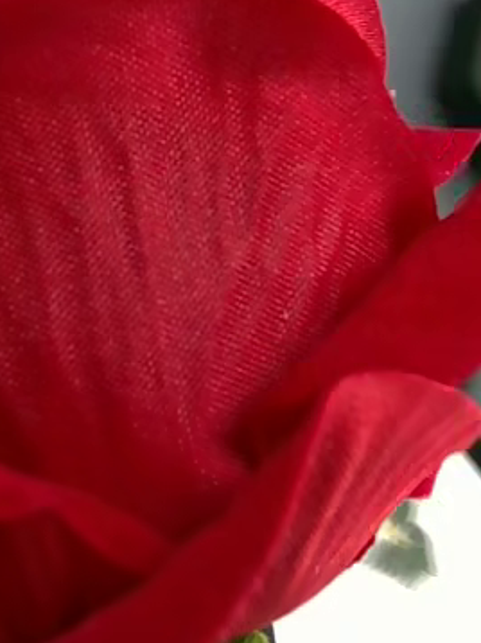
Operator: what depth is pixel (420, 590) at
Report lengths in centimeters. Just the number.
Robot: 69.6
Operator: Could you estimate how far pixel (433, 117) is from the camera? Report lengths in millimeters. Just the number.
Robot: 2560
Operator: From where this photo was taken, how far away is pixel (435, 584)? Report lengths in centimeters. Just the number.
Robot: 72.0
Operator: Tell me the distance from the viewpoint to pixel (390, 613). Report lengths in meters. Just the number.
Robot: 0.651
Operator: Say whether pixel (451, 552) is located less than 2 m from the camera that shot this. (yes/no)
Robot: yes
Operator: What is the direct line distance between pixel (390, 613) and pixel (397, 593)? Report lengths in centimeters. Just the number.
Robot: 1.9
